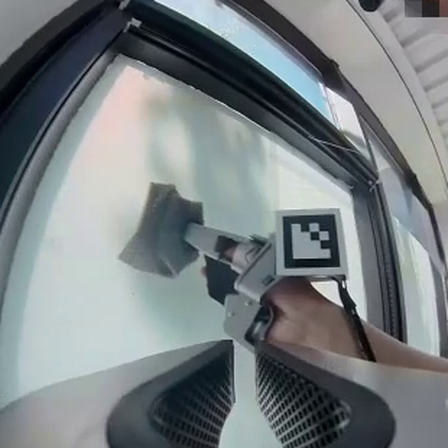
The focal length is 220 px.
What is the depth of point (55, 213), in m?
0.215
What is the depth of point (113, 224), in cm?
25.6
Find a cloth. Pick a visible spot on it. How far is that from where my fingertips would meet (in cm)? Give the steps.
Where the fingertips would meet: pixel (254, 333), depth ≈ 11.0 cm
Cloth: pixel (158, 236), depth ≈ 25.4 cm
Ahead = object depth − fingertip depth = 25.4 − 11.0 = 14.4 cm
Right of the fingertips ≈ -10.6 cm
Down from the fingertips ≈ -5.0 cm
Straight-line distance = √(ahead² + right² + down²) = √(14.4² + (-10.6)² + (-5.0)²) = 18.6 cm
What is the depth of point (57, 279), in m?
0.199
